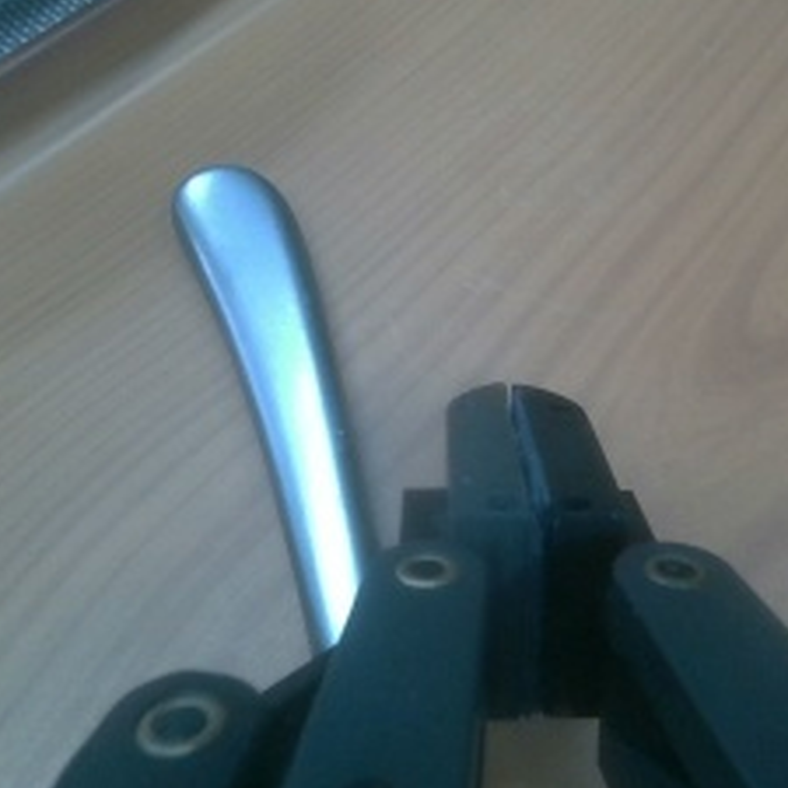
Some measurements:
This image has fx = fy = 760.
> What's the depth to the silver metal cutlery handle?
12.5 cm
